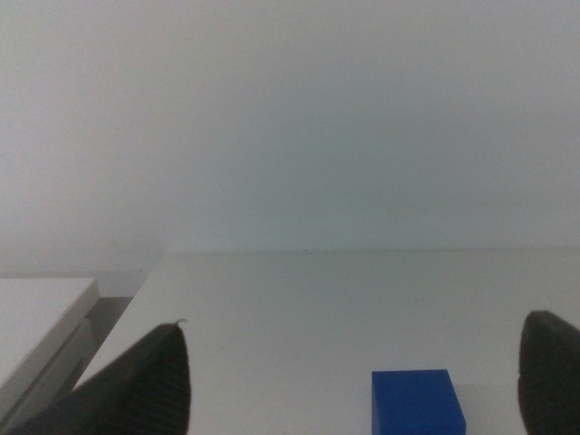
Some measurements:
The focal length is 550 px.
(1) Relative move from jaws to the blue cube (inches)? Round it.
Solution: Should be 2 inches to the right, 6 inches down and 7 inches forward.
